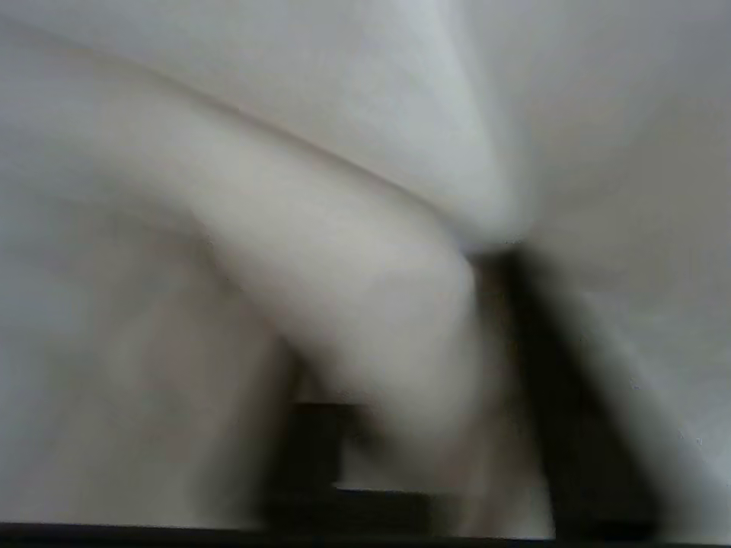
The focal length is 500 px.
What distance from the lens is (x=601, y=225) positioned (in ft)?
0.387

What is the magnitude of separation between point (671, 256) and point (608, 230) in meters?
0.017

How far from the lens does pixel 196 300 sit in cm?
11.9

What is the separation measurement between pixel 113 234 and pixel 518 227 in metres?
0.096

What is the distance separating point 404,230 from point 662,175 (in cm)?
6.4

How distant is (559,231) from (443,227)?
0.029 metres

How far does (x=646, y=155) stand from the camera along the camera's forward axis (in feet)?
0.379

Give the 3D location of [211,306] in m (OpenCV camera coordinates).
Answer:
(-0.036, 0.008, 0.118)

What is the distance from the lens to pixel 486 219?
4.60 inches

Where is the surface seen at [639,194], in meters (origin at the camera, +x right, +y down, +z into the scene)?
(0.066, -0.019, 0.117)

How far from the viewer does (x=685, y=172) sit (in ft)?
0.378

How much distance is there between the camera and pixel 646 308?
0.117 metres

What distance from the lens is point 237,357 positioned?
0.378 ft

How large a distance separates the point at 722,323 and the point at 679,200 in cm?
3.2

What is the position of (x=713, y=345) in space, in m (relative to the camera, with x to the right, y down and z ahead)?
(0.085, 0.018, 0.117)

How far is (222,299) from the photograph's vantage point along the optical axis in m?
0.119

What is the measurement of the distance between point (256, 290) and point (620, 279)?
87 millimetres

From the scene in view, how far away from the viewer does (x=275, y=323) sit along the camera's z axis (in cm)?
11.5
